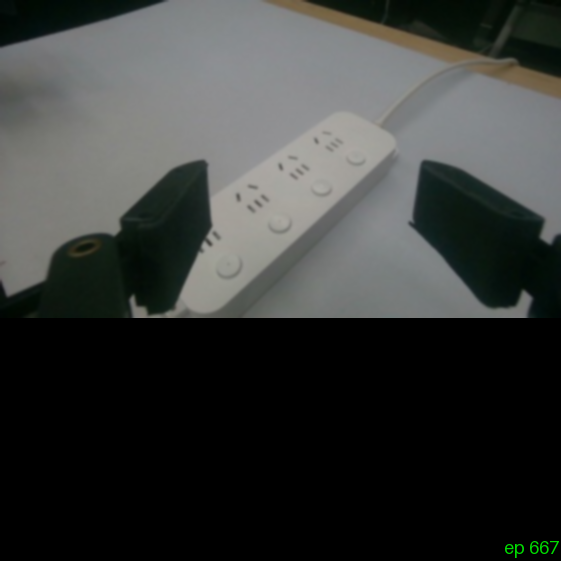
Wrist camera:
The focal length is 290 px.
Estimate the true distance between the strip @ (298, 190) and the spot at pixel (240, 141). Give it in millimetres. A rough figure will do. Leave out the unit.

108

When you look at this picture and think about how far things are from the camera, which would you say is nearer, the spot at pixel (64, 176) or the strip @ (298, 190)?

strip @ (298, 190)

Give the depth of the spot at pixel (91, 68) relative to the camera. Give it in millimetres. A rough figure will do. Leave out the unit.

403

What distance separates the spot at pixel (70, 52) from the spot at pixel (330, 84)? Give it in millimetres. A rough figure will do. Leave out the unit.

398

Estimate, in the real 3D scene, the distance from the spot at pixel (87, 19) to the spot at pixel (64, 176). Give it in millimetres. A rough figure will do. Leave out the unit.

424

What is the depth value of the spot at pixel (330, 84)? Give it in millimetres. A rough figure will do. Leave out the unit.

361

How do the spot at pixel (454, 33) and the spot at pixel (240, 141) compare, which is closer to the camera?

spot at pixel (240, 141)

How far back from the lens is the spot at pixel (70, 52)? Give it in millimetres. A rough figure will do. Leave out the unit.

438

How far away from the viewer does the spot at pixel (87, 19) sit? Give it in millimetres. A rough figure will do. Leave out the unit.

538

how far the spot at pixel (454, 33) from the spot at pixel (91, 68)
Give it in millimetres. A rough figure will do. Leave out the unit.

1849

